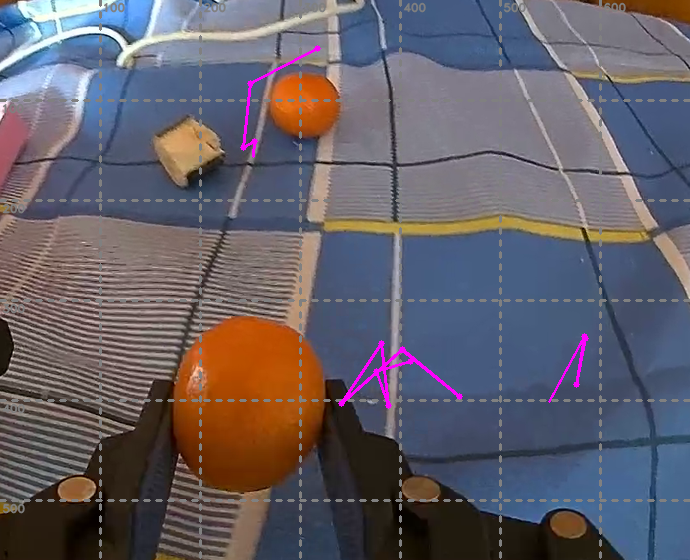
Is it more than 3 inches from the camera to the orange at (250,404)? yes
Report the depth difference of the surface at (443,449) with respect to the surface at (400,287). -1.8 inches
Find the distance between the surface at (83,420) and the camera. 6.5 inches
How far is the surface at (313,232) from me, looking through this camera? 9.0 inches
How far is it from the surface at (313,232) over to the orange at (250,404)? 5.4 inches
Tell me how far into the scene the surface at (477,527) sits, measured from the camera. 2.8 inches
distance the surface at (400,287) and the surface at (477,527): 5.4 inches
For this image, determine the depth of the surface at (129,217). 9.4 inches
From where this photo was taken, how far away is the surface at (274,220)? 9.2 inches
